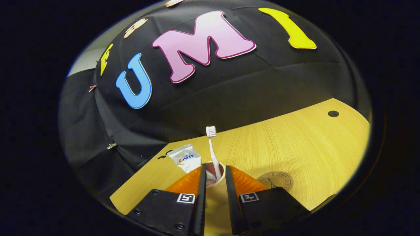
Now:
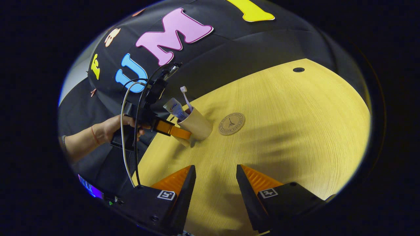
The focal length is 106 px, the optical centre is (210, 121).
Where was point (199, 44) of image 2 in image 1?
[233, 63]
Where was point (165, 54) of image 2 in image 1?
[183, 66]
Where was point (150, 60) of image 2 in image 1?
[161, 69]
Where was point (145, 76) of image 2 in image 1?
[149, 91]
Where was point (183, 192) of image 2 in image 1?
on the gripper
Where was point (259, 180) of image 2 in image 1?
on the gripper
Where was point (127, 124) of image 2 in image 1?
moved
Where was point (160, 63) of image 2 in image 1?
[173, 77]
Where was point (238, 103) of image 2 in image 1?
[278, 158]
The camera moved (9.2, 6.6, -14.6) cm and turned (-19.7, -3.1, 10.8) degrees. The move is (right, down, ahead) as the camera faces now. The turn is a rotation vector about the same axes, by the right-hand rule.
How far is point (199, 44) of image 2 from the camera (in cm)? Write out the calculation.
Same point in image 1: (233, 63)
Lens distortion: too large to triangulate
Depth: about 36.7 cm
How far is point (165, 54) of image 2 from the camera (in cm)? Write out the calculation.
Same point in image 1: (183, 66)
Lens distortion: too large to triangulate
Depth: about 41.0 cm
